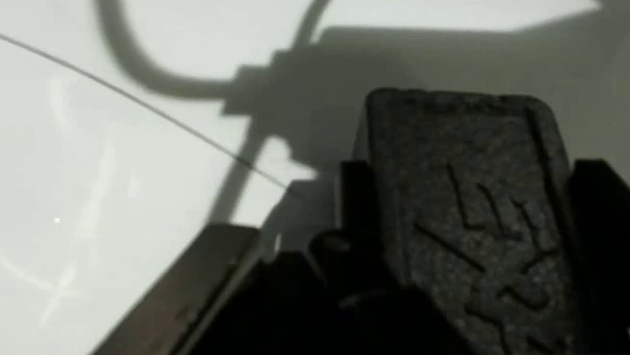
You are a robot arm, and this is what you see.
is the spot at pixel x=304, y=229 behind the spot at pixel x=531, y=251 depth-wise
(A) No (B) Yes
(B)
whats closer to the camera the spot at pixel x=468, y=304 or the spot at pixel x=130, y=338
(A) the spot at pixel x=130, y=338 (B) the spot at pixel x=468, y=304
(A)
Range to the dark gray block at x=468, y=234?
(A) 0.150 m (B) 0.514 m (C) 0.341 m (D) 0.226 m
(A)
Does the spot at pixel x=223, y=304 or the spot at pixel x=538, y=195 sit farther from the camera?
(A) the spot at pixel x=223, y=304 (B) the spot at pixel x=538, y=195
(B)
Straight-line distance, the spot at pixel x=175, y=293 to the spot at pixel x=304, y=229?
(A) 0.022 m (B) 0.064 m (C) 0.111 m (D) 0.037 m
(C)
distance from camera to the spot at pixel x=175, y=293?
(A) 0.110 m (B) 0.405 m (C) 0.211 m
(A)
